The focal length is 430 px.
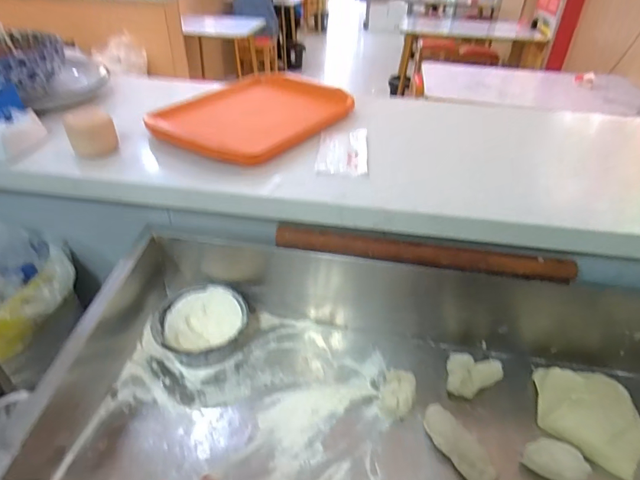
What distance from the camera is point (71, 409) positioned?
0.638 metres

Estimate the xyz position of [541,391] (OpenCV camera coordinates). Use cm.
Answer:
(38.2, 26.0, 74.4)

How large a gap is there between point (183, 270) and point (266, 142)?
1.038 feet

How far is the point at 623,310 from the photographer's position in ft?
2.515

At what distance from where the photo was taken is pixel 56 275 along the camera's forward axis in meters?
0.824

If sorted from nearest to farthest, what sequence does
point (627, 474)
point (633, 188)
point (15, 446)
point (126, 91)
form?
point (15, 446) < point (627, 474) < point (633, 188) < point (126, 91)

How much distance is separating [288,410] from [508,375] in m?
0.416

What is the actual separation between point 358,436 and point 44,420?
446mm

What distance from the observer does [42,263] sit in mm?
827

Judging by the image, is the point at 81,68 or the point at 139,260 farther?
the point at 81,68

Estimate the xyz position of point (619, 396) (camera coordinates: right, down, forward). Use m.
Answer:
(0.505, 0.265, 0.729)

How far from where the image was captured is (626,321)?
30.32 inches

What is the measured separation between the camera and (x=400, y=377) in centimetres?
73.2

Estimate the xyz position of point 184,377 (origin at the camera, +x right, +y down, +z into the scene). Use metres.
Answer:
(-0.240, 0.242, 0.762)

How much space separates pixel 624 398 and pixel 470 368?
25.3 cm

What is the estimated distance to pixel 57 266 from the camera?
2.790 ft

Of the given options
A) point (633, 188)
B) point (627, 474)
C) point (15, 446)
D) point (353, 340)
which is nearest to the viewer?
point (15, 446)

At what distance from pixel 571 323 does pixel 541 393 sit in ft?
0.541

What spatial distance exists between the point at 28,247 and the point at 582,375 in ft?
3.350

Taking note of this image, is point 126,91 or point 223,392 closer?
point 223,392

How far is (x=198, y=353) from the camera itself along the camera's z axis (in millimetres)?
732

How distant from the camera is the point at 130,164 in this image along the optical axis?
83.2cm

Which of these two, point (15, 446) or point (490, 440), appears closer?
point (15, 446)
